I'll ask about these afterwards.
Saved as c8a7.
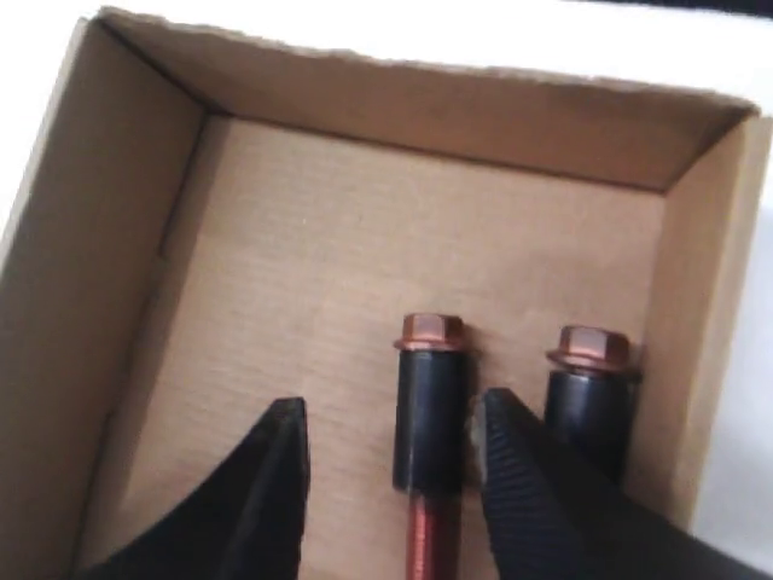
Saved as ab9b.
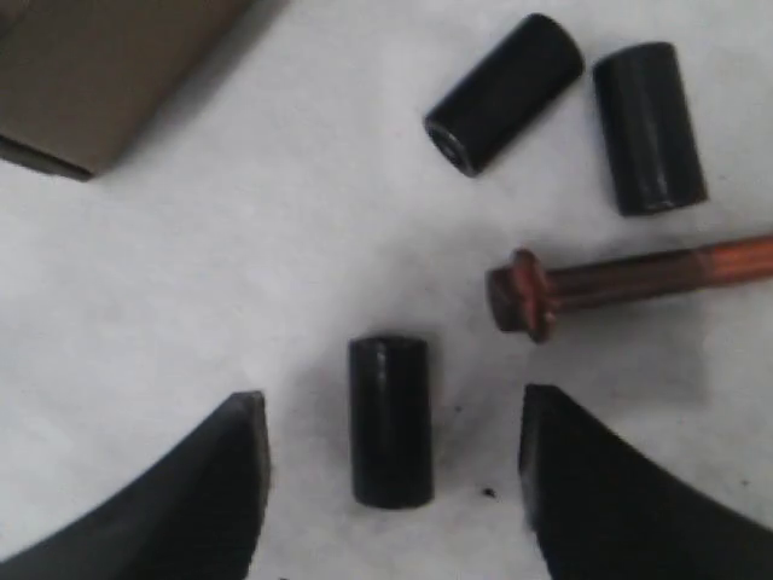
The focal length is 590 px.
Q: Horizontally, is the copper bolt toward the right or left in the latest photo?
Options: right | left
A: right
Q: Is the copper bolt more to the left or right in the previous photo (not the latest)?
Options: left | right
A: right
